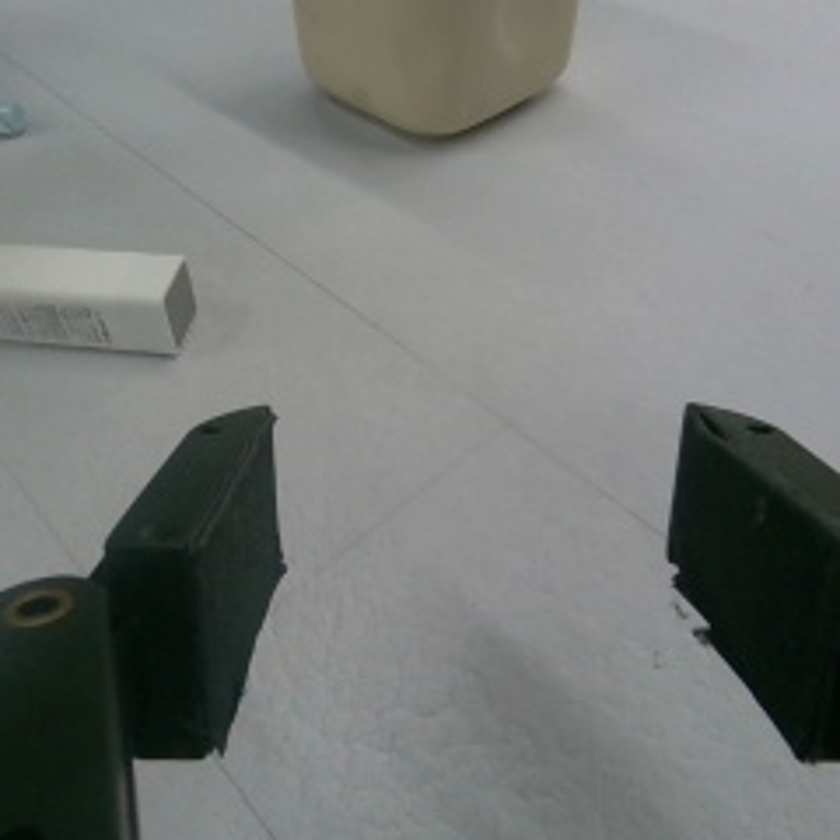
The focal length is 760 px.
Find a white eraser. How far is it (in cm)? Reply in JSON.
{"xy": [15, 292], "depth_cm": 18.4}
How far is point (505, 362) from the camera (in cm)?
19.2
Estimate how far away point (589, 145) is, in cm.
25.9
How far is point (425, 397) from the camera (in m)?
0.18
